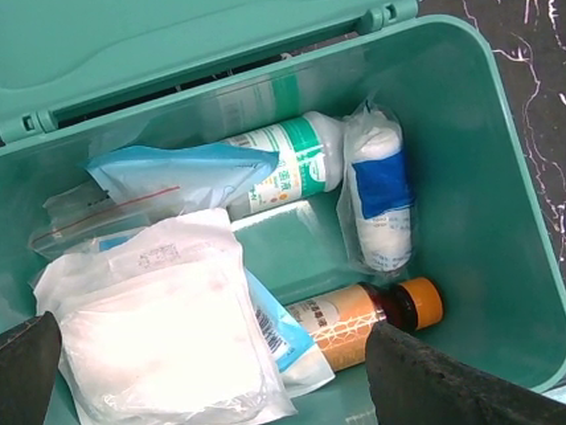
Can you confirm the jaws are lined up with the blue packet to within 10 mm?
no

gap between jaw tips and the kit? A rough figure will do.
The distance separating the kit from the fingertips is 154 mm.

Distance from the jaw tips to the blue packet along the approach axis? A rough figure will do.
Only counting the approach direction, the blue packet is forward of the fingertip plane by 99 mm.

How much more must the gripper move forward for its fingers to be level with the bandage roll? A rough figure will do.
The approach depth from the fingertips to the bandage roll is about 122 mm.

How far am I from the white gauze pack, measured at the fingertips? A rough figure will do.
Measured at the fingertips, my distance to the white gauze pack is 76 mm.

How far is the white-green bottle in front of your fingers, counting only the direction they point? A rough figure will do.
In the pointing direction, the distance still to close between the jaws and the white-green bottle is 137 mm.

